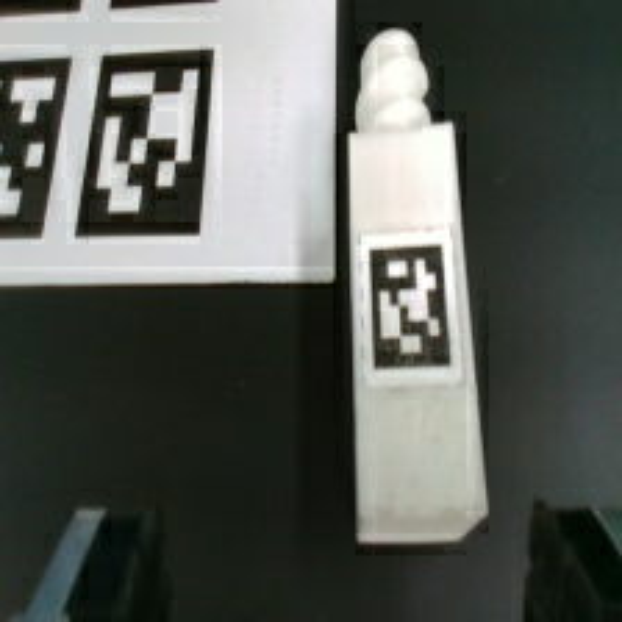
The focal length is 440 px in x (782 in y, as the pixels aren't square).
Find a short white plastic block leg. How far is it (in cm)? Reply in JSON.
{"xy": [420, 462], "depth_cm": 10.6}
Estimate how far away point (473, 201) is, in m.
0.155
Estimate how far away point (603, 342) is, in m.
0.140
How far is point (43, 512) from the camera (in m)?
0.141
